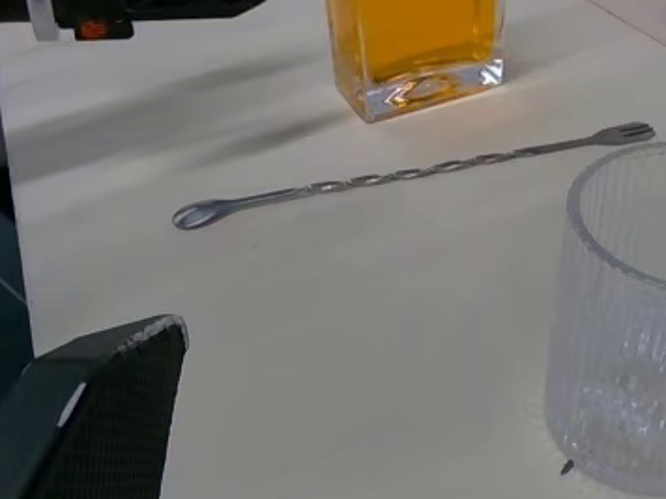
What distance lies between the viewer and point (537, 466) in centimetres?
25.1

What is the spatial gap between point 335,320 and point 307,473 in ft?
0.24

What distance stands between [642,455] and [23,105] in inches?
16.56

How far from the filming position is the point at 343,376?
289 millimetres

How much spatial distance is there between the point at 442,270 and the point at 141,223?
0.15 metres

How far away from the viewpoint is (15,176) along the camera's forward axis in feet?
1.37

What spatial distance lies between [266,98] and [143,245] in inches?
5.72

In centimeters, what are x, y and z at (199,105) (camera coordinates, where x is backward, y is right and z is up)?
(-46.4, -8.2, 8.9)

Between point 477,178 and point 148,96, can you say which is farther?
point 148,96

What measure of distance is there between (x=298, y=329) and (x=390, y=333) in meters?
0.04

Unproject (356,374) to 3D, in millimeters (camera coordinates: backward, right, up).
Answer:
(-289, 9, -50)

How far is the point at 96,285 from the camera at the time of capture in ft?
1.13

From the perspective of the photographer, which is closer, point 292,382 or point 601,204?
point 601,204

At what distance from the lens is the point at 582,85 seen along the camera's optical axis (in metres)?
0.44

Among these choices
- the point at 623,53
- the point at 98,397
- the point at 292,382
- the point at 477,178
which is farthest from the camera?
the point at 623,53

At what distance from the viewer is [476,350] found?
11.52 inches

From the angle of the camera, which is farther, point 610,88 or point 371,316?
point 610,88

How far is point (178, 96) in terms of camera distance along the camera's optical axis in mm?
474

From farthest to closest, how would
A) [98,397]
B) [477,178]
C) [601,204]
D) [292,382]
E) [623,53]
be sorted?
[623,53], [477,178], [292,382], [601,204], [98,397]

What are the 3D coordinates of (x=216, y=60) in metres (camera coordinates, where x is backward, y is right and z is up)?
(-0.506, -0.079, 0.127)

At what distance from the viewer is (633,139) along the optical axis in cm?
38.8

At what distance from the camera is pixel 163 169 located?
412 millimetres

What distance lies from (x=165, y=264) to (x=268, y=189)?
71mm
